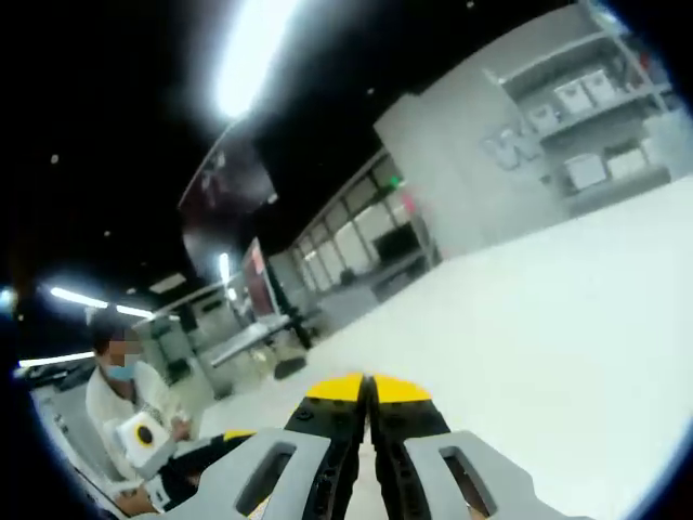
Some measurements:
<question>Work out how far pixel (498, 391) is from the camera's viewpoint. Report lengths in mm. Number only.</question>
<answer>189</answer>
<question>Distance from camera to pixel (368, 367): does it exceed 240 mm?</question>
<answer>yes</answer>
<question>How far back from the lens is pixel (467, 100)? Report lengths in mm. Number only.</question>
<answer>2337</answer>
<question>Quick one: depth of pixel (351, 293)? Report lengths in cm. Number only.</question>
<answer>260.4</answer>
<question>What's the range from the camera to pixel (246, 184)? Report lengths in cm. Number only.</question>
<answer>57.1</answer>
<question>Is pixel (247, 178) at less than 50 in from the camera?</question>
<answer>yes</answer>
